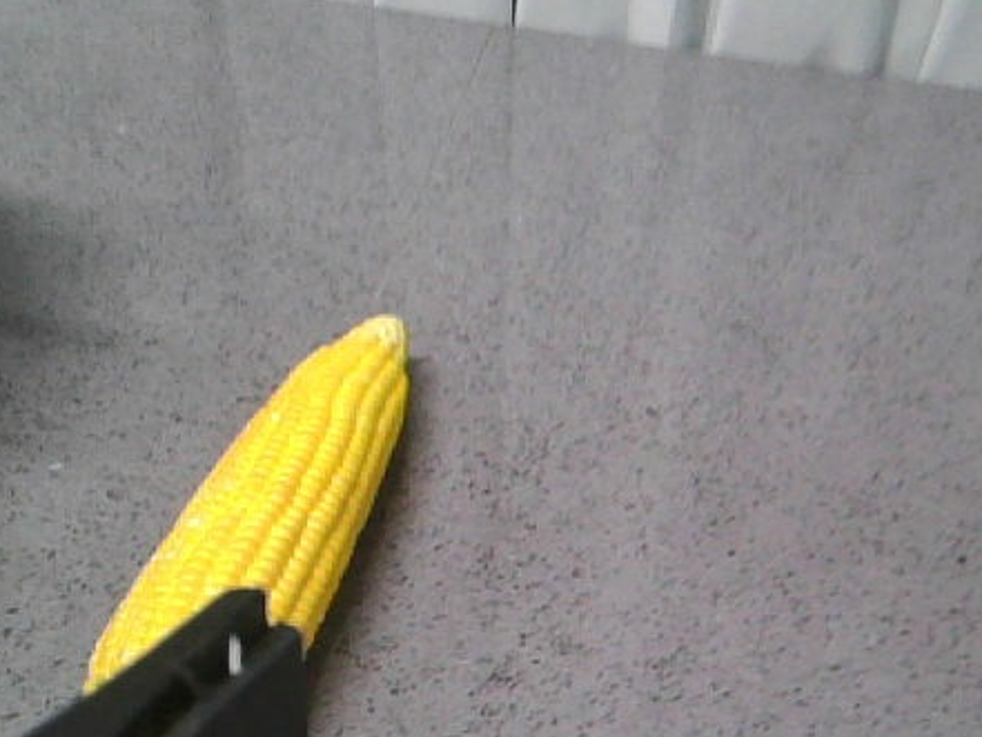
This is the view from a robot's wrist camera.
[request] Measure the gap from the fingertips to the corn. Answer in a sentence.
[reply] The gap is 22.3 centimeters.
